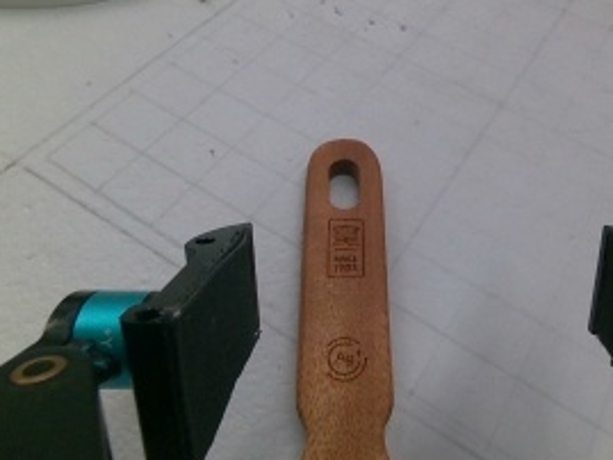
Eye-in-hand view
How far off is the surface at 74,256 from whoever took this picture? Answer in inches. 6.3 inches.
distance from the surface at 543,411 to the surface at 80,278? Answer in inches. 5.4 inches.
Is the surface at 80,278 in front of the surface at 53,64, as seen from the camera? Yes.
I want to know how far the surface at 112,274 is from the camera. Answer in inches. 6.1 inches.
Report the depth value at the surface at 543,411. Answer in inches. 5.1 inches.
